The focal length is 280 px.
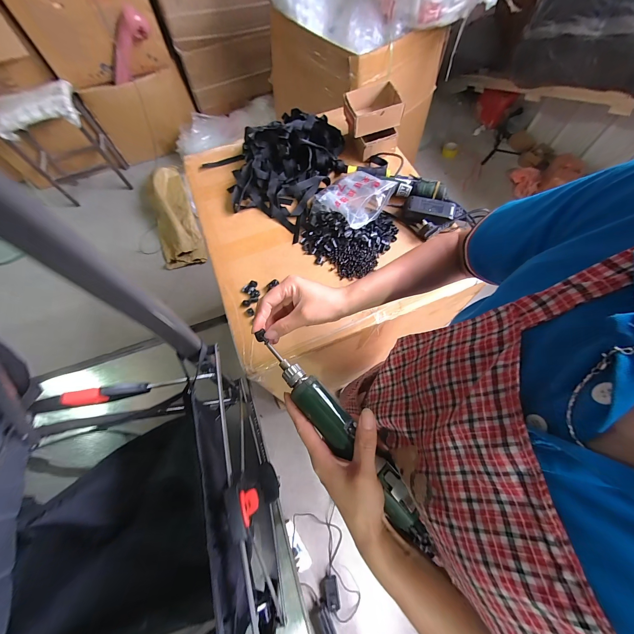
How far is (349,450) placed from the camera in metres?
0.304

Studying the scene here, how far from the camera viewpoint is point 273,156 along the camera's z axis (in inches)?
29.85

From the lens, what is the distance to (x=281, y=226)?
71.8 centimetres

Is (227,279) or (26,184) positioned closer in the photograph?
(227,279)

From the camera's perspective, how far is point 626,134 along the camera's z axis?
1.470 m

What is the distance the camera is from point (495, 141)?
199.5 cm

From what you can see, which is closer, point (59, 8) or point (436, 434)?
point (436, 434)

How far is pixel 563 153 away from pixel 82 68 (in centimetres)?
282.6

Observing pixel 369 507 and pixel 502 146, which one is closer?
pixel 369 507

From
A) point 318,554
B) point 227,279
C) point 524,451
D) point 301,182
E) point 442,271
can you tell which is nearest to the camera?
point 524,451

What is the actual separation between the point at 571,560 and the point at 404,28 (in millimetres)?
1617

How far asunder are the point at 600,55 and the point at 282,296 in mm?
1870

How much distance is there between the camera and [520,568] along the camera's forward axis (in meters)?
0.173

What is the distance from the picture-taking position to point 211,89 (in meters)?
1.778

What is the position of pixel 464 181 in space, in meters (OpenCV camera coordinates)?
(1.007, -0.923, 1.895)

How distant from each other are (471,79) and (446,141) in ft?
1.320

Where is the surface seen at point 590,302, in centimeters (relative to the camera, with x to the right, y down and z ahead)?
(17.9, -0.9, 18.3)

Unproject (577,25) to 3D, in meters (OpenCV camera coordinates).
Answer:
(1.134, -1.271, 1.211)

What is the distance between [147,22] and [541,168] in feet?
7.670

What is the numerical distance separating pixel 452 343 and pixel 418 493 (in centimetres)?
13.8

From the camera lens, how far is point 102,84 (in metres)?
1.539

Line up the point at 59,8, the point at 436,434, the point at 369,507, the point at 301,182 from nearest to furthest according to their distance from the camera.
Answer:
the point at 436,434 → the point at 369,507 → the point at 301,182 → the point at 59,8

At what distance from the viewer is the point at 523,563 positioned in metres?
0.172
